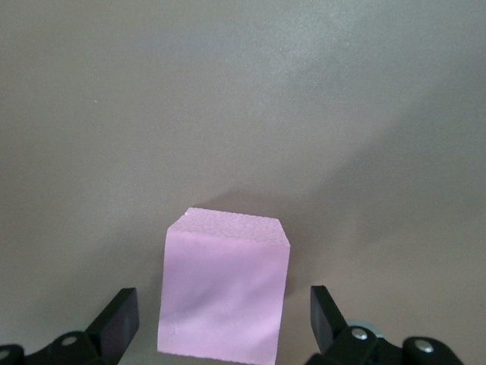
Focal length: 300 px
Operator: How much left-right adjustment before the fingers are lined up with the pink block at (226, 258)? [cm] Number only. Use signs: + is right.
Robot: +0.2
